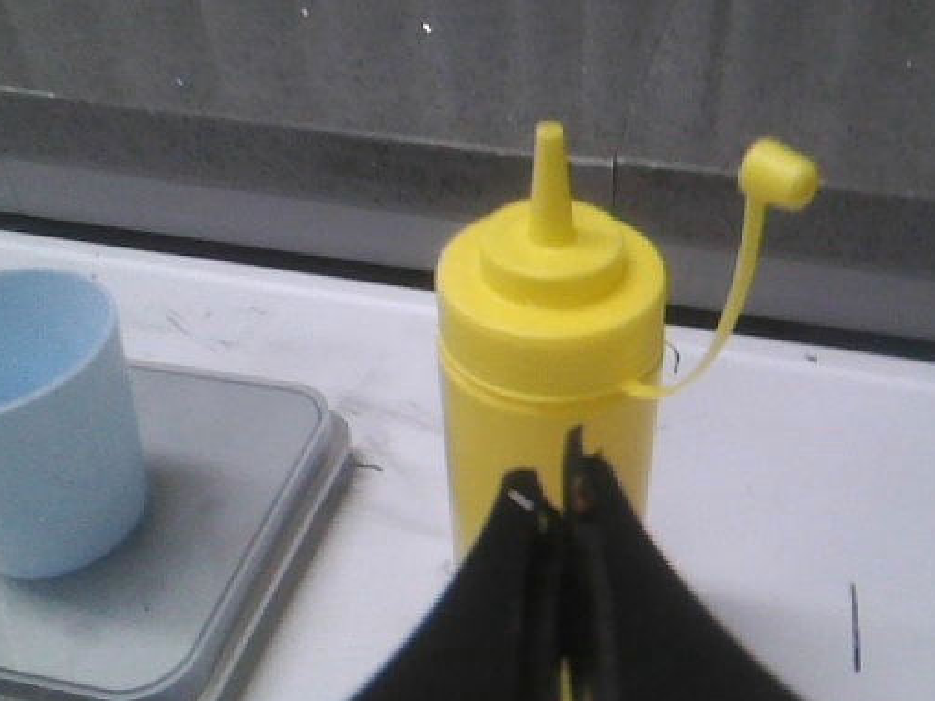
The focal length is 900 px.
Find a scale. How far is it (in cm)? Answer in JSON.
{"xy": [129, 650], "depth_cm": 28.4}
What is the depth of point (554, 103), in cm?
49.3
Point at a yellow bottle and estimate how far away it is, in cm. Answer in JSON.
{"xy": [551, 286], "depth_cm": 21.3}
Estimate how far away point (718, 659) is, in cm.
7.2
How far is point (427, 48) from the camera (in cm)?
55.6
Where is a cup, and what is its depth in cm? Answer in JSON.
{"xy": [52, 457], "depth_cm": 26.5}
